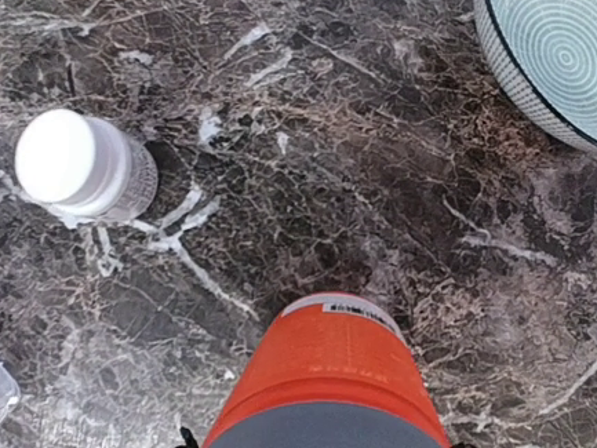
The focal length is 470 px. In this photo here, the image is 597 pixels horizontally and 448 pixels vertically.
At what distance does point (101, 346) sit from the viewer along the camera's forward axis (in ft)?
0.599

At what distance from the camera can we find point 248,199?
186 mm

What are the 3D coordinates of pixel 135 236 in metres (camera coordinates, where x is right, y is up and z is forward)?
(-0.066, -0.005, 0.185)

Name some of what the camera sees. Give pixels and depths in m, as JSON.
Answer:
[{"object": "pale green bowl", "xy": [596, 22], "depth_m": 0.168}, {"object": "upright orange bottle", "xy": [331, 361], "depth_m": 0.095}]

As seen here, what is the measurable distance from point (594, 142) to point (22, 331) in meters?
0.236

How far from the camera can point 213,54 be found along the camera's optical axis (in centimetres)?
18.9

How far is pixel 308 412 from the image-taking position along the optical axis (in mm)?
71

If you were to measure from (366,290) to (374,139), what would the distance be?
61 mm

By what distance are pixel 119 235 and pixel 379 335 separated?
115mm

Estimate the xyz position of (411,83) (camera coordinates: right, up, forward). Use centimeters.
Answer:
(4.7, 5.9, 19.0)

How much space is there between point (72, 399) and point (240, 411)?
0.140 meters

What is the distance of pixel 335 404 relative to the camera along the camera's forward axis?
74 millimetres

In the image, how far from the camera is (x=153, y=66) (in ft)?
0.617

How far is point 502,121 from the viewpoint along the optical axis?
190 millimetres

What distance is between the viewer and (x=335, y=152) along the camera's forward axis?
188mm
